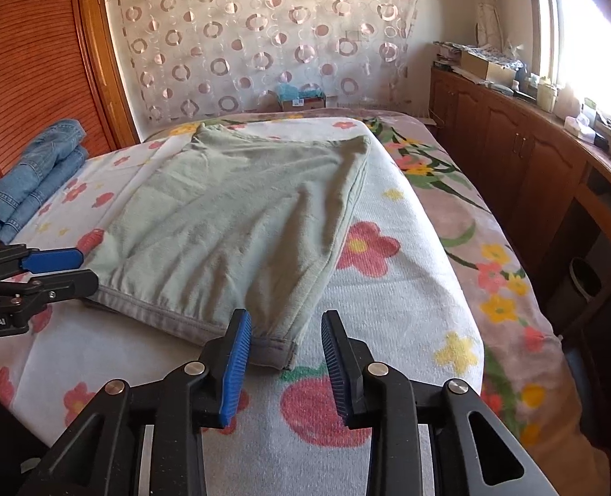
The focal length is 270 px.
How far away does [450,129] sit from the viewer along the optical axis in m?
1.578

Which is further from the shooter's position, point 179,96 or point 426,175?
point 179,96

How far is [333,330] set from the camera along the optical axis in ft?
0.329

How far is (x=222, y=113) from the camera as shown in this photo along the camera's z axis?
76.69 inches

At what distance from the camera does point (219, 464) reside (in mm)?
95

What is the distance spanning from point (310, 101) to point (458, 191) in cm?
134.7

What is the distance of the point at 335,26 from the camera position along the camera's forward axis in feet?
4.870

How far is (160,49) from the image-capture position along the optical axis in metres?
1.502

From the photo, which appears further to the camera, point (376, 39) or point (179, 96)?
point (179, 96)

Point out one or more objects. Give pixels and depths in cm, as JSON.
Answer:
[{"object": "curtain", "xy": [270, 38], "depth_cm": 155.1}]

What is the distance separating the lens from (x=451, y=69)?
139.6 centimetres

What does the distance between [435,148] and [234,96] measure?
1562mm

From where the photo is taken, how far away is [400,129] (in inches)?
46.14

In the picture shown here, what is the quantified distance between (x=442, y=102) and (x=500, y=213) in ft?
3.078

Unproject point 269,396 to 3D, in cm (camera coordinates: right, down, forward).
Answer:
(-1.7, 7.5, 12.4)

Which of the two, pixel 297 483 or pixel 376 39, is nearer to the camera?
pixel 297 483

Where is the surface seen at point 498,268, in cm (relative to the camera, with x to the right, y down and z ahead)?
(46.1, 4.7, 53.2)

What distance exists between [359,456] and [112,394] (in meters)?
0.106
